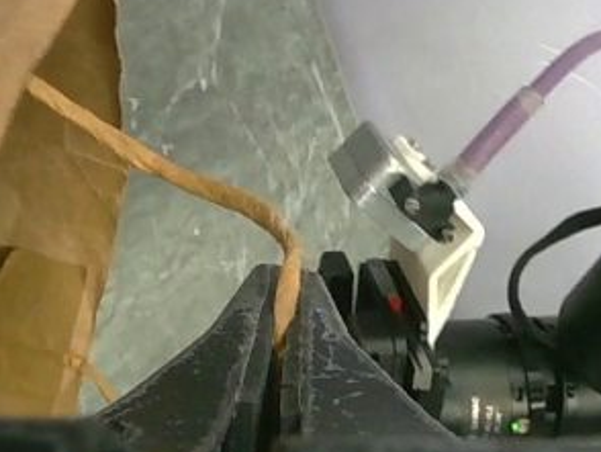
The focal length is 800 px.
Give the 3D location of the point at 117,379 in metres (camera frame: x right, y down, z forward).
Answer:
(-0.122, 0.102, 0.545)

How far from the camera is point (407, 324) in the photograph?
0.993ft

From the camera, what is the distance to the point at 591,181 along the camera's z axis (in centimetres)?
74.9

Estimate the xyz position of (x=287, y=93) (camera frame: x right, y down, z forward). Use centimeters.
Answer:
(-1.2, -12.2, 73.2)

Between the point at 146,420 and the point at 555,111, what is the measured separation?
0.722m

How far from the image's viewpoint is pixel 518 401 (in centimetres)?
31.9

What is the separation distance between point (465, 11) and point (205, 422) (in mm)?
734

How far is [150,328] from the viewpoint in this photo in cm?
57.1

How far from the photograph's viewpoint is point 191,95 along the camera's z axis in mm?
638

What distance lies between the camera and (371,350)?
291mm

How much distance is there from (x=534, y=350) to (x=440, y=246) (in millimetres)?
68

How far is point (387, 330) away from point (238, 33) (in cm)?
45.5

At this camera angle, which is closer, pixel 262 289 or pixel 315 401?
pixel 315 401

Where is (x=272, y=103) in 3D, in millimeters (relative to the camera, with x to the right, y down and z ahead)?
(-24, -110, 714)

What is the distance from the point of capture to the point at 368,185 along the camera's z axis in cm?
28.4

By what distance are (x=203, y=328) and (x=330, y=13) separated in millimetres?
387

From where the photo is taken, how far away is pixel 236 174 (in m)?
0.664

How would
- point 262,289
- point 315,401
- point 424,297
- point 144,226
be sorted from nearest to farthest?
point 315,401
point 262,289
point 424,297
point 144,226

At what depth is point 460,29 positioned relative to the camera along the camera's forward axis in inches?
30.18

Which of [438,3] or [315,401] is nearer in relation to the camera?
[315,401]

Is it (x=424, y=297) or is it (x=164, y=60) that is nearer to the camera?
(x=424, y=297)

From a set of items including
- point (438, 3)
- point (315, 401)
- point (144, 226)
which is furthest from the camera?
point (438, 3)

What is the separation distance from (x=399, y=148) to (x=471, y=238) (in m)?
0.044
